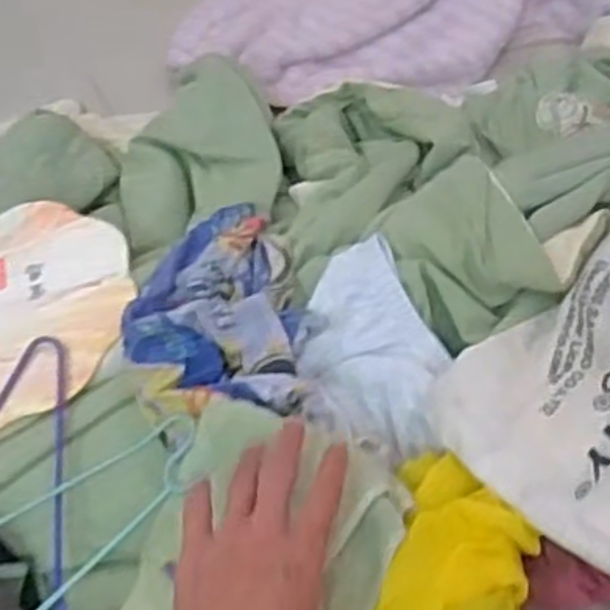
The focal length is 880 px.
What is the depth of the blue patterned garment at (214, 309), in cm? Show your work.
Opposite edges: (231, 205), (233, 400)
Real span ~ 15.3 cm
Span in the image = sqrt((233 - 231)**2 + (400 - 205)**2) = 195 px
Depth = focal length * real span / span in the image = 880 * 15.3 / 195 = 69.0 cm
